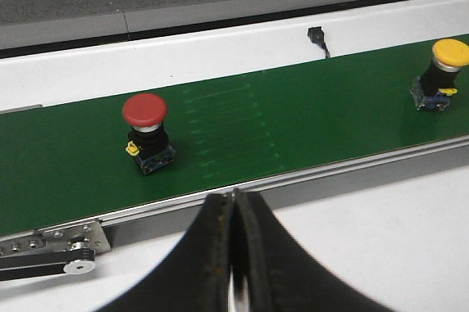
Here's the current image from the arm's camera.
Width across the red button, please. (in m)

0.036

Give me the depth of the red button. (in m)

0.335

